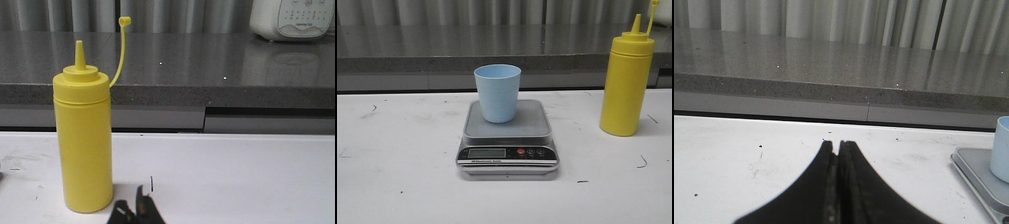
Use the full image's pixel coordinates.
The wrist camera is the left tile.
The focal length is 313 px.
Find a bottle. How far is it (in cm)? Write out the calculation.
Location: (83, 144)
Endpoints: (54, 109), (111, 115)
Size in pixels = √((111 - 54)² + (115 - 109)²) = 57 px
Physical size ≈ 6.2 cm
Depth = focal length · physical size / size in pixels = 313 · 6.2 / 57 = 34.0 cm
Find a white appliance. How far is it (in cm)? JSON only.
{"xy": [293, 13], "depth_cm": 83.1}
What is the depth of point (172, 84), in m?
0.56
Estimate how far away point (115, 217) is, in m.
0.10
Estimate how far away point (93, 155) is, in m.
0.35
